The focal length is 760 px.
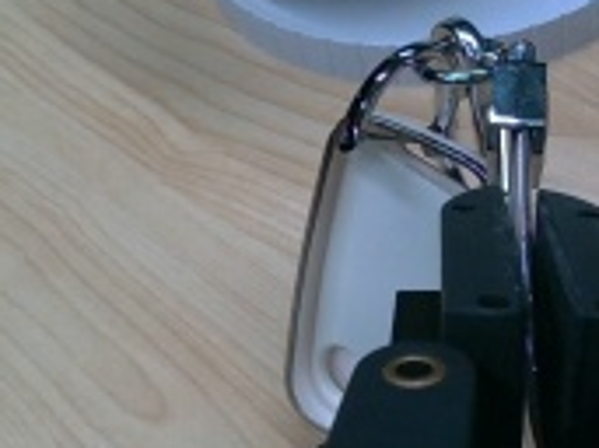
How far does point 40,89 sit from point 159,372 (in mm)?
115

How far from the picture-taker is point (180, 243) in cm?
21.1

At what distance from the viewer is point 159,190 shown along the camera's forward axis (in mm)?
223

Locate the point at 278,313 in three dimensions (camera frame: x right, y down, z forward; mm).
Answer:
(-4, 22, 191)

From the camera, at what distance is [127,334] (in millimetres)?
198

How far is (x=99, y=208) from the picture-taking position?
225 mm

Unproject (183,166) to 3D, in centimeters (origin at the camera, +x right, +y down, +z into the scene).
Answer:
(-3.1, -1.6, 22.7)

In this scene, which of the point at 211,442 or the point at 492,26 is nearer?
the point at 211,442

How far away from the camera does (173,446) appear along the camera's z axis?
0.583 ft

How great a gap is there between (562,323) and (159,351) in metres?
0.130

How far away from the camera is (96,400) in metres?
0.189

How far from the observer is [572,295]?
79 millimetres

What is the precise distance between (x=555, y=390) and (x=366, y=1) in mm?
173

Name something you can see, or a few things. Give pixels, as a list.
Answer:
- white tag (362, 281)

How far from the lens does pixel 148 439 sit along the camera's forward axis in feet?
0.592

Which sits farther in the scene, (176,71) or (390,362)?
(176,71)

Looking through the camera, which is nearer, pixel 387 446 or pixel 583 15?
pixel 387 446
